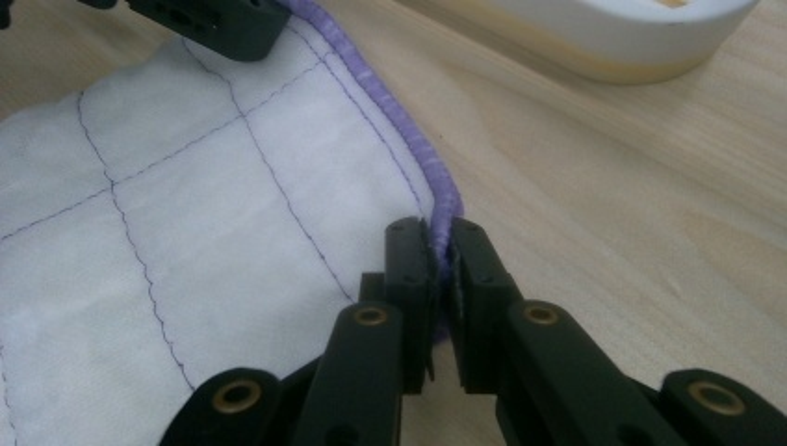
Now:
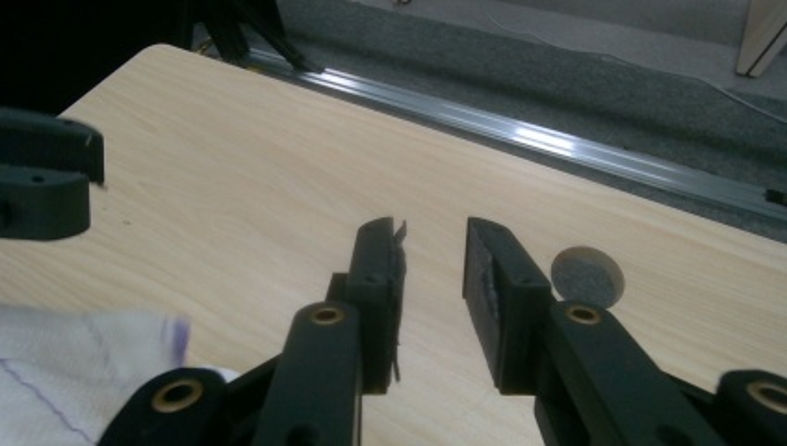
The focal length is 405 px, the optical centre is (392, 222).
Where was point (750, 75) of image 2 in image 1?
out of view
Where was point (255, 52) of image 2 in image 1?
out of view
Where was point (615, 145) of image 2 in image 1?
out of view
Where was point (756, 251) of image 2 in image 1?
out of view
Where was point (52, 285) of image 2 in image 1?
out of view
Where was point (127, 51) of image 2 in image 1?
out of view
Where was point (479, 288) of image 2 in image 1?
on the gripper
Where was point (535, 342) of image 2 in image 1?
on the gripper
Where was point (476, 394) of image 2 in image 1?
out of view
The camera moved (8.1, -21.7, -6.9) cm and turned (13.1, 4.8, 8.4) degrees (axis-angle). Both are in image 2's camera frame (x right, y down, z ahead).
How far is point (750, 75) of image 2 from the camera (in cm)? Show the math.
Match in image 1: out of view, so can't triangulate
Estimated depth ~ 118.8 cm
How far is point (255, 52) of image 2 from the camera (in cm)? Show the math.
Match in image 1: out of view, so can't triangulate
Estimated depth ~ 149.8 cm
